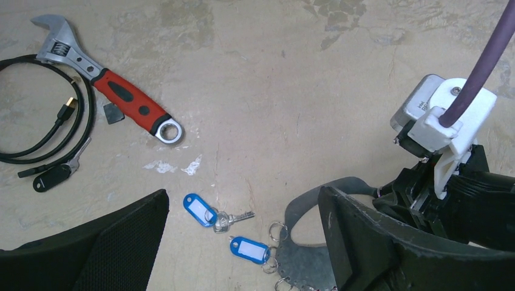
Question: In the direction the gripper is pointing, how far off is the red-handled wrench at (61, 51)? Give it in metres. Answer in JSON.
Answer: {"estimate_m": 0.239}

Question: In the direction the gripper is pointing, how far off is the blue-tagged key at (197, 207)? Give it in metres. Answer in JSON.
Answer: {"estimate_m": 0.075}

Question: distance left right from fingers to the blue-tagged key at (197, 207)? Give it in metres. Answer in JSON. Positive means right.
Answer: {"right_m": -0.069}

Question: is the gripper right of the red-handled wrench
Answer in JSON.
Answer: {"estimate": true}

